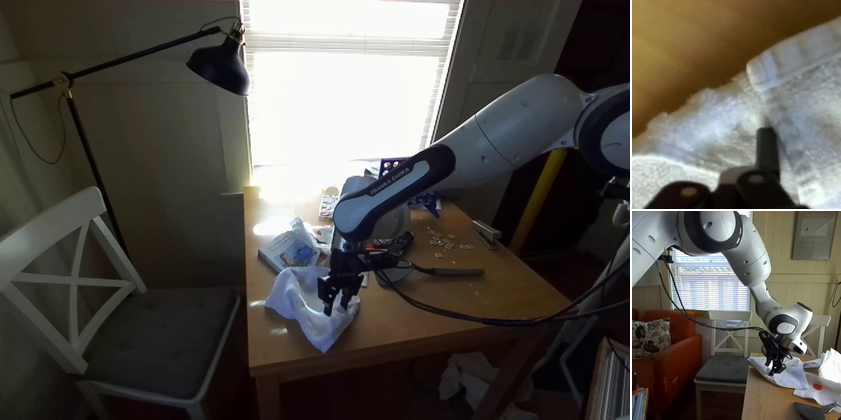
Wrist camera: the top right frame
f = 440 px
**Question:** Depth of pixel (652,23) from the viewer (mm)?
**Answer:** 163

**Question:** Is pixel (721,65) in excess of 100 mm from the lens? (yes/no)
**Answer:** yes

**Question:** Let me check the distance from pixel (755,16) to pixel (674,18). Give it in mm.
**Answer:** 31

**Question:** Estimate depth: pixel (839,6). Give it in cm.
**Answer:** 18.2

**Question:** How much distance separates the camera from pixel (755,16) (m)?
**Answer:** 0.173

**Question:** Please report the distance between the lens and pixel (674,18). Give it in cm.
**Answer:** 16.5

